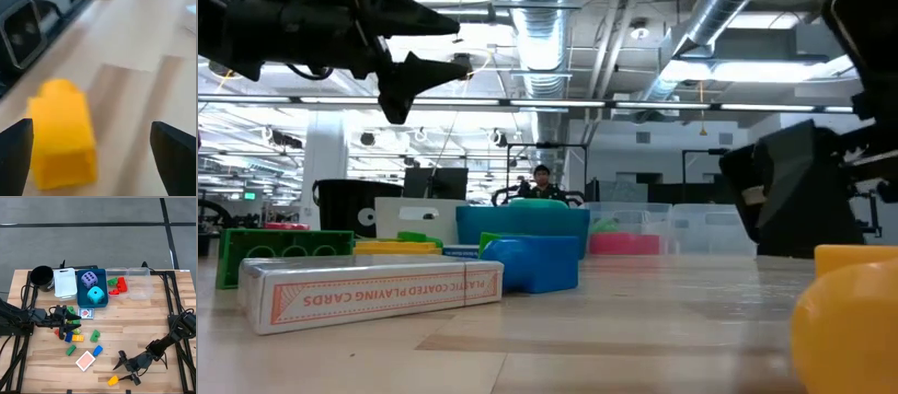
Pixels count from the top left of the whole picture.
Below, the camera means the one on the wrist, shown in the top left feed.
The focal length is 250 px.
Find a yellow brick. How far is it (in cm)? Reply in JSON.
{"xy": [63, 135], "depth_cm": 11.8}
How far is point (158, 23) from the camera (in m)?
0.238
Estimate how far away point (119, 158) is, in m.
0.137
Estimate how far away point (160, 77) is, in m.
0.181
